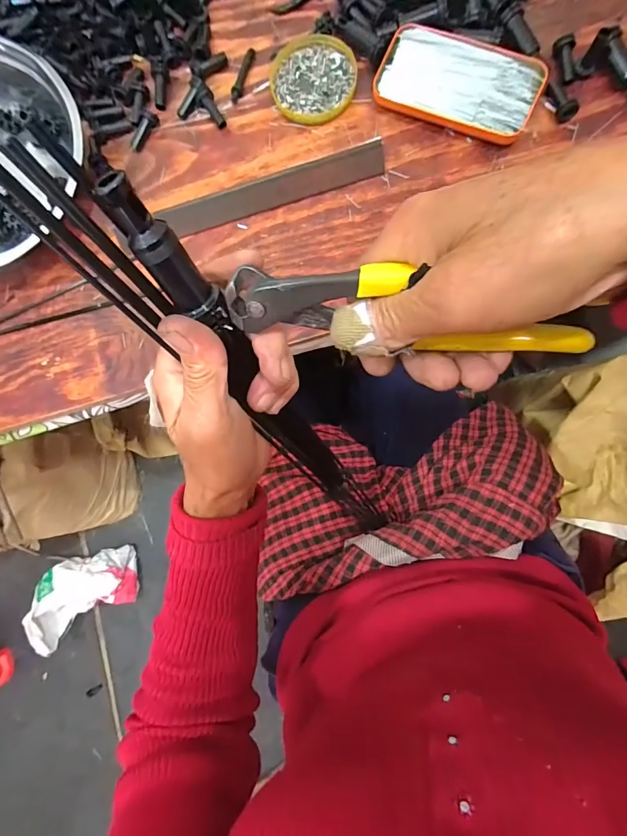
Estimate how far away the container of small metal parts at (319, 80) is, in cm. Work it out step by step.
Opposite edges: (313, 34), (313, 126)
Real span ≈ 9.1 cm
Span in pixels = 126 − 34 = 92 px
Focal length ≈ 410 px
Depth = focal length × real span ÷ span in pixels = 410 × 9.1 ÷ 92 = 40.6 cm
